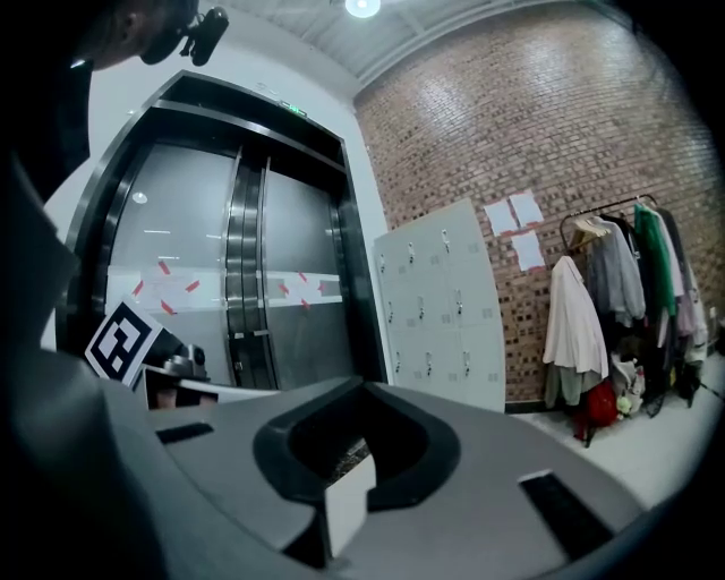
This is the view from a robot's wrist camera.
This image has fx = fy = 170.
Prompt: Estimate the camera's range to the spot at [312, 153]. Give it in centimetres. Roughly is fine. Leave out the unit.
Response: 133

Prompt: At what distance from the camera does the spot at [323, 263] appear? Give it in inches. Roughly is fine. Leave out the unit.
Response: 55

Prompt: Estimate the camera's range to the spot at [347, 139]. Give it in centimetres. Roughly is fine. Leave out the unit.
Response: 191

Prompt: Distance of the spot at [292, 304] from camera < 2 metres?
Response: Yes.

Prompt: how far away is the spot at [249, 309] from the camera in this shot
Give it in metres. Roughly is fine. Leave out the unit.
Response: 0.89

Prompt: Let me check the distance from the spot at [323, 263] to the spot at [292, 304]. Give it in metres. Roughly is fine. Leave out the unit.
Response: 0.45

